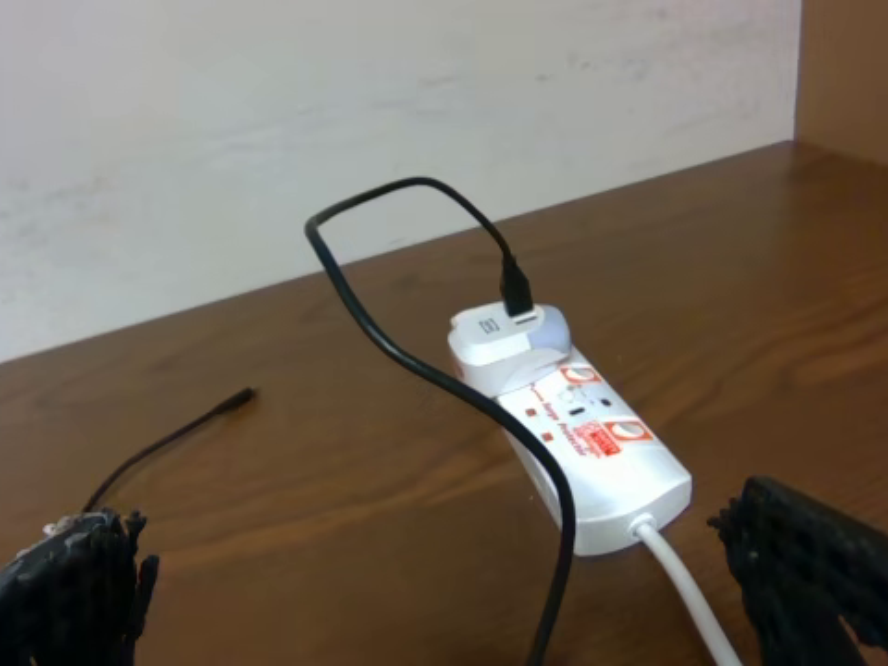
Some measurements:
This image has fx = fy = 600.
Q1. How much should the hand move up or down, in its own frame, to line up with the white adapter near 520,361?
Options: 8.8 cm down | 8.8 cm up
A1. 8.8 cm down

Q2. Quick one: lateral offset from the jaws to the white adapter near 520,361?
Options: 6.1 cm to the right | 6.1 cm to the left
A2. 6.1 cm to the right

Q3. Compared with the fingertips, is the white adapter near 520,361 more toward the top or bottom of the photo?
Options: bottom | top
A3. top

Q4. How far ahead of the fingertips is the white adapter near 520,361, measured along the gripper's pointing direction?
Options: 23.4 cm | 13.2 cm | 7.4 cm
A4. 23.4 cm

